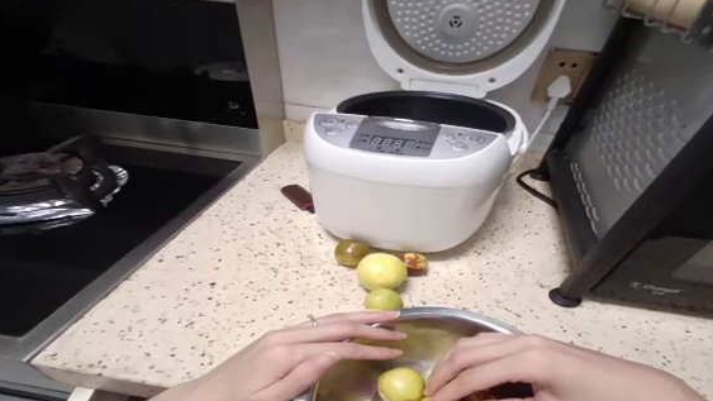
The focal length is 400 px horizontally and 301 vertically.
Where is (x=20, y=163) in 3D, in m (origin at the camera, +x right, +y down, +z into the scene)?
(-0.454, -0.059, 0.602)

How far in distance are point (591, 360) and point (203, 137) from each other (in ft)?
2.685

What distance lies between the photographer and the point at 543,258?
1.563 feet

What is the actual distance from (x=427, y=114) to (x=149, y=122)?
61.0 cm

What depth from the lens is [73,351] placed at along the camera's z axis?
1.102 feet

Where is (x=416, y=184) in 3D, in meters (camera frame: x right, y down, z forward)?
(0.057, -0.018, 0.381)

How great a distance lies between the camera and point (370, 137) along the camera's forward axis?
389 mm

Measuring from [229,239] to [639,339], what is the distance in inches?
18.83

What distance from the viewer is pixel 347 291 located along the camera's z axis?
0.410 metres

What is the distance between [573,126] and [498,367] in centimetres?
54.4

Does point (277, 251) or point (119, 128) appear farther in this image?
point (119, 128)

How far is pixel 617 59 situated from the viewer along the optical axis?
542 mm

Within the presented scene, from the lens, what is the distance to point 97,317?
0.375 m

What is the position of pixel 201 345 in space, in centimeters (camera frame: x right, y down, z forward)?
(-14.0, 17.3, 34.0)

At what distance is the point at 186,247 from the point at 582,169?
1.745 ft

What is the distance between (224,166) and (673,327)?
86.7 centimetres

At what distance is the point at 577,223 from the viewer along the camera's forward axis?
0.464 meters

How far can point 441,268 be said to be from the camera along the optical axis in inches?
17.77

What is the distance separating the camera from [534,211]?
58.9 cm
